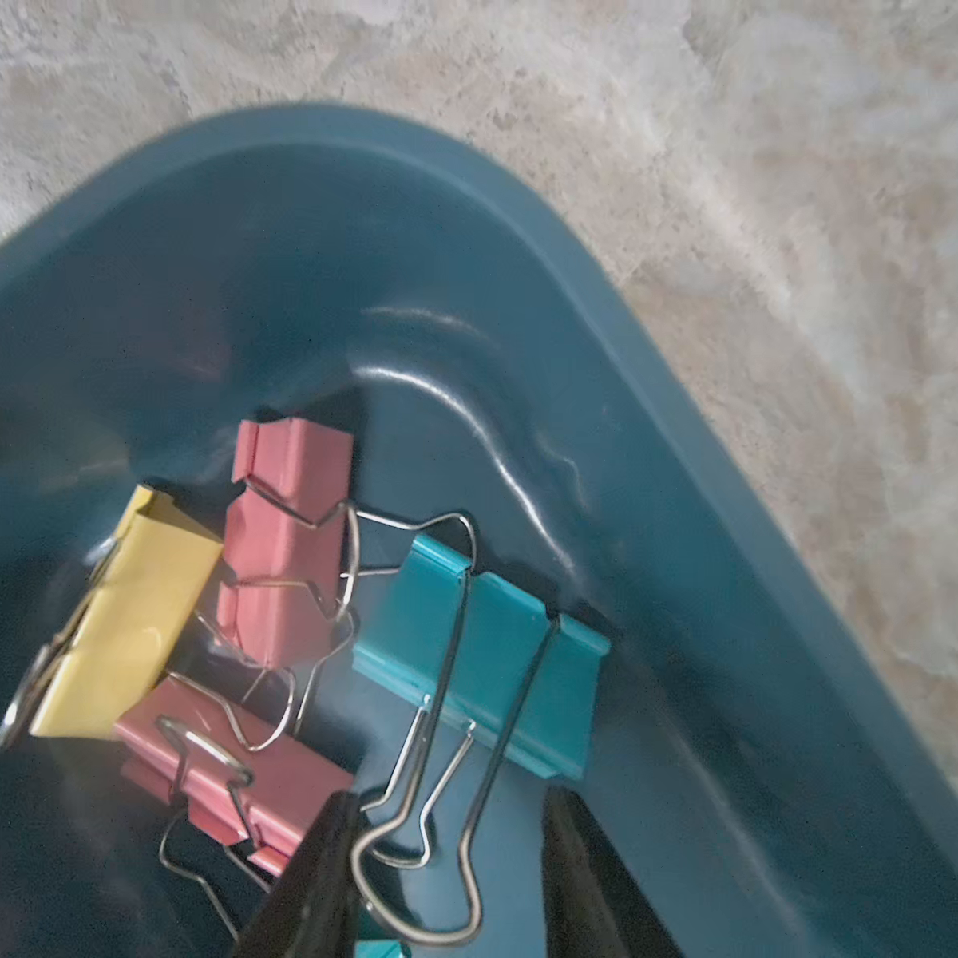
Query: How much farther forward along the gripper's axis is the teal clip at pixel 480,655 than the fingertips?
Result: 3.1 cm
Query: If the end effector should aim straight at the teal clip at pixel 480,655, what in-plane move is needed?
Result: right 0.6 cm / up 0.7 cm
